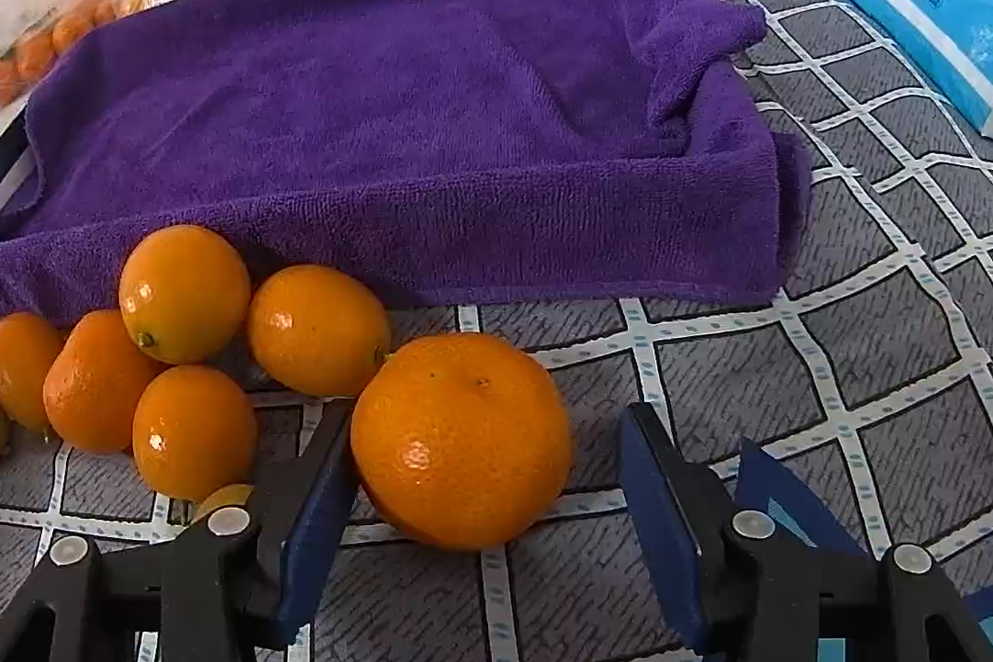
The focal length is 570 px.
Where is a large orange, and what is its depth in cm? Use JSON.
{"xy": [463, 446], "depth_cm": 9.1}
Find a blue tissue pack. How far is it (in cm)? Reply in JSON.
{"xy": [942, 28], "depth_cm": 17.3}
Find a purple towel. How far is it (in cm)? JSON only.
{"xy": [518, 115], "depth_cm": 19.3}
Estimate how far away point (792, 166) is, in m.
0.15
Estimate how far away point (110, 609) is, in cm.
5.6
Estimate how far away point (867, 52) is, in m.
0.20
